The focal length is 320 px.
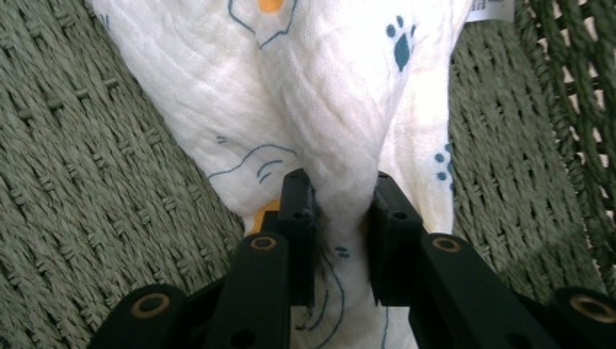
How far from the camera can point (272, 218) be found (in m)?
0.09

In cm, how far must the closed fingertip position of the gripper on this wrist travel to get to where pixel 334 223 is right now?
2.7

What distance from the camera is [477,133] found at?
145 millimetres

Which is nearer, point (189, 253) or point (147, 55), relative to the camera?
point (147, 55)

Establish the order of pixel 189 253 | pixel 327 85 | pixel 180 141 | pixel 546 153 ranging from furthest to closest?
pixel 546 153 → pixel 189 253 → pixel 180 141 → pixel 327 85

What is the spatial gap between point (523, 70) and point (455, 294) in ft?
0.44

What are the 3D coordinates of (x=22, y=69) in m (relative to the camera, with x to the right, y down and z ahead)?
(-0.102, -0.038, 0.112)

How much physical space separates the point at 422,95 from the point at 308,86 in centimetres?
4.6

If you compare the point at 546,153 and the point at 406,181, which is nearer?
the point at 406,181

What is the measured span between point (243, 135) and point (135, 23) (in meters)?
0.04

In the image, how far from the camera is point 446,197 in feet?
0.37

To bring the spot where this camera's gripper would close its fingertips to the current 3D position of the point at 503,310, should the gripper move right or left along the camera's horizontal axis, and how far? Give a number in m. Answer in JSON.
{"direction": "right", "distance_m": 0.023}

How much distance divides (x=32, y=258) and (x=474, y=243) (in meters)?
0.18

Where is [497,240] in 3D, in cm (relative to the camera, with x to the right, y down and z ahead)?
(9.1, 3.2, 15.1)

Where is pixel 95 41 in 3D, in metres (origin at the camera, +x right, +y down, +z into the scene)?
(-0.078, -0.049, 0.114)

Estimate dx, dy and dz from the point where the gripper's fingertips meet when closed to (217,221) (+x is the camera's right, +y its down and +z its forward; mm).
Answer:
(-46, 11, 12)

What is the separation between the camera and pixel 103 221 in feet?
0.39

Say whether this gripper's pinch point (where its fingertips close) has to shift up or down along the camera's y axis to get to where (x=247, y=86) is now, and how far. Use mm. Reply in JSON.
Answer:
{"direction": "up", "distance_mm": 33}

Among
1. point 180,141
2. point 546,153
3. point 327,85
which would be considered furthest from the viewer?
point 546,153

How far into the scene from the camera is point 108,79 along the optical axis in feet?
0.38

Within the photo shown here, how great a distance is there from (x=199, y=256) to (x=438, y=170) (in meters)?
0.10

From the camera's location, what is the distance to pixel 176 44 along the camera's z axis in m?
0.09

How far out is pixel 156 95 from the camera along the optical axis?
0.09 meters

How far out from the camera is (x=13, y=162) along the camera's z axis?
113 mm

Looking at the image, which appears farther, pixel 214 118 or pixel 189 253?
pixel 189 253

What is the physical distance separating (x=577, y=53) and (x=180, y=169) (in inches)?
6.50

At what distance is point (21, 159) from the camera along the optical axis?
11.3 centimetres
